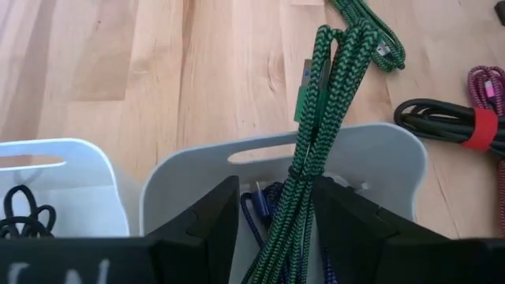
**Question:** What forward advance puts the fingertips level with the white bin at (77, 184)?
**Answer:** Around 2.5 inches

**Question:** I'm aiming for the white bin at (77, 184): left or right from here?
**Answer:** Left

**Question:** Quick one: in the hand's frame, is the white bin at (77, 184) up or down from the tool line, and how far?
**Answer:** Down 1.3 inches

